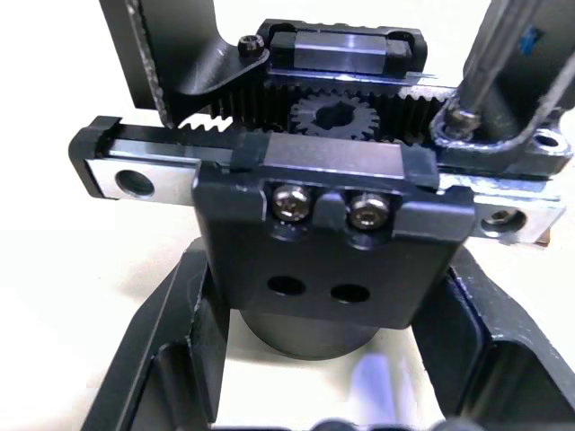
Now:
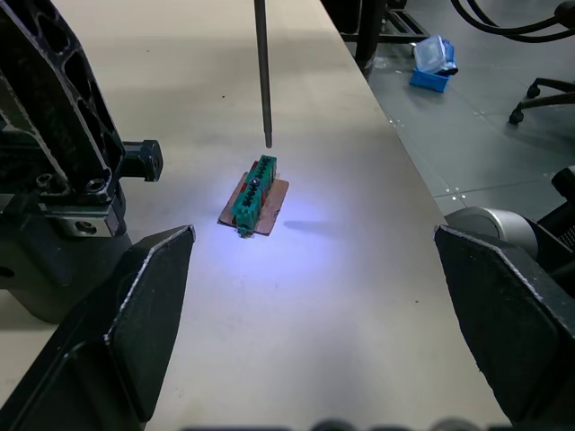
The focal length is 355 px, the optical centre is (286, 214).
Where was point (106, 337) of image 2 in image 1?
on the gripper
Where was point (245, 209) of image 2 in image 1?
hidden
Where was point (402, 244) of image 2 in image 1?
out of view
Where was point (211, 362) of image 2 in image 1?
out of view
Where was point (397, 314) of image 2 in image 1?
out of view
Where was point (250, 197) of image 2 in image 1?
hidden
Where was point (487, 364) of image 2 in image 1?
on the gripper
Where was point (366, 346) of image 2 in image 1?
out of view
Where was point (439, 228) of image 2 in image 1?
on the gripper
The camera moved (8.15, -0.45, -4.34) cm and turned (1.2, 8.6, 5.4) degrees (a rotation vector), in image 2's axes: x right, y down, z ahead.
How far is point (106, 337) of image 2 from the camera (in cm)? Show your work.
Match in image 1: it moves with the camera, so can't triangulate
Estimated depth ≈ 5.7 cm
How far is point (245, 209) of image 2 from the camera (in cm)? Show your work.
Match in image 1: hidden, so can't triangulate
Estimated depth ≈ 16.7 cm
